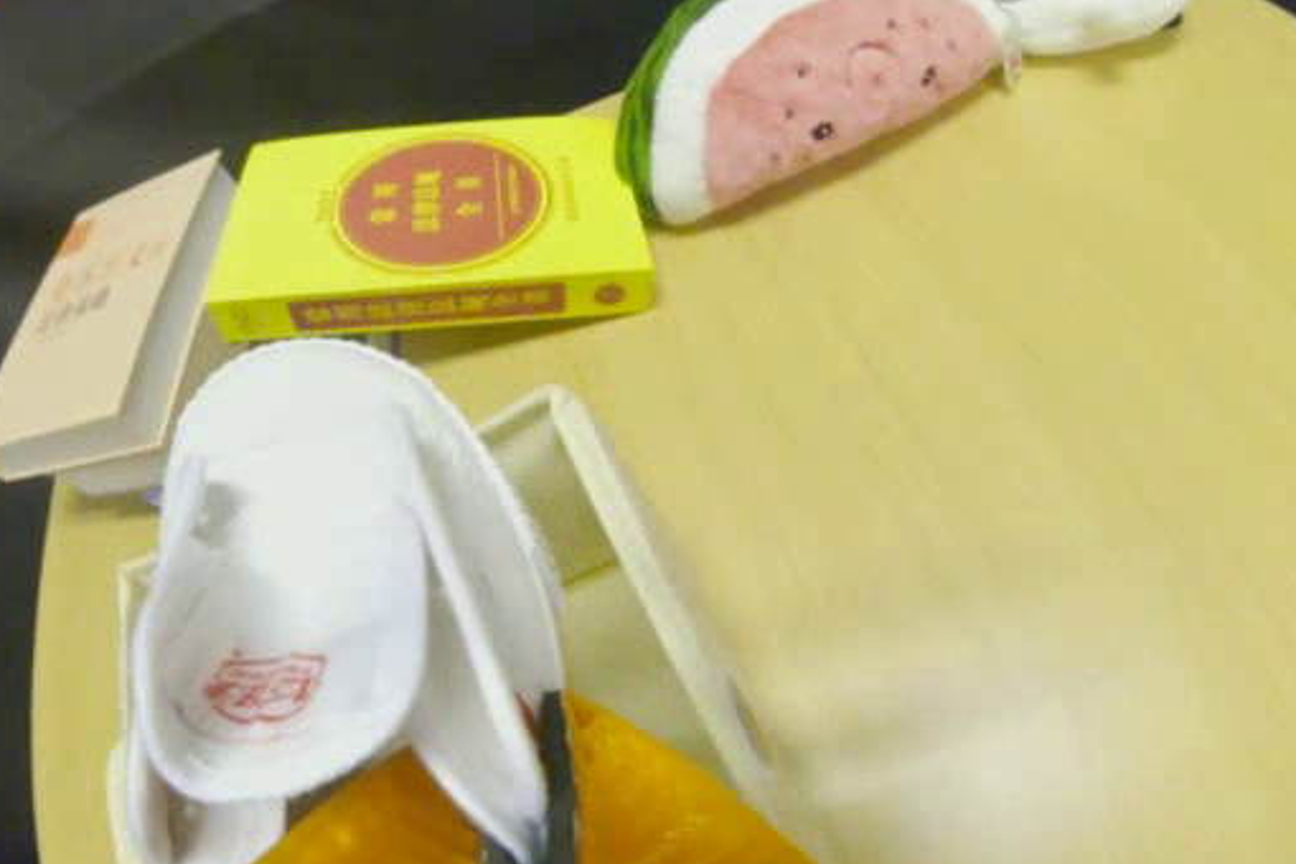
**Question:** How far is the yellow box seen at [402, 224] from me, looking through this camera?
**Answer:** Roughly 18.7 in

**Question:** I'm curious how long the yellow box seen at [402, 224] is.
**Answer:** Roughly 10.0 in

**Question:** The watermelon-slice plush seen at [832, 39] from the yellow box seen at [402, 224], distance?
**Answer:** Roughly 11.3 in

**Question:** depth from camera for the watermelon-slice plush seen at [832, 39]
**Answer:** Roughly 17.3 in

